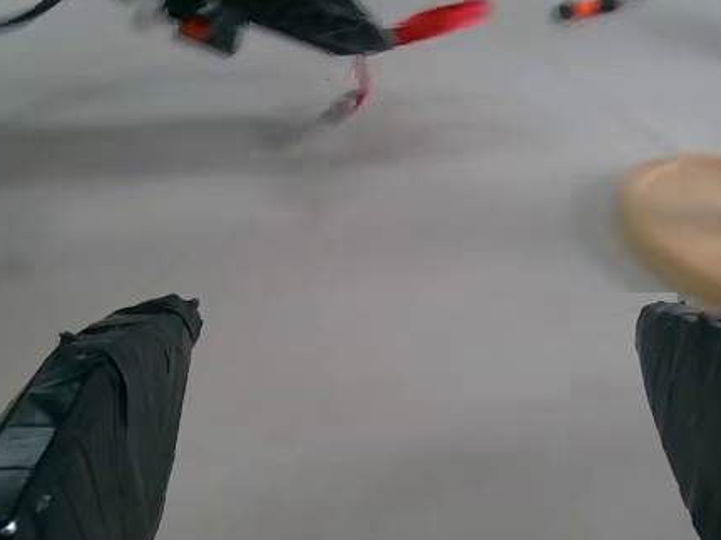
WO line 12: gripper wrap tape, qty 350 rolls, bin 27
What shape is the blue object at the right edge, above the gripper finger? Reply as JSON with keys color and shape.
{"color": "light tan, not blue", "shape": "rounded"}
Tell me which of the point at (439, 19) and point (698, 465) sits nearer to the lens.
Point (698, 465).
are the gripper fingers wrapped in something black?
Yes, both fingers are wrapped in wrinkled black material.
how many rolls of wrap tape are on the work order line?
350 rolls
From where this photo was taken, how far away is point (698, 295), in centimeters?
25.3 centimetres.
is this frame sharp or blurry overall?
Blurry, looks like motion blur
how far point (179, 0) from the point at (439, 19)
Report lengths in centimeters.
11.5 centimetres.
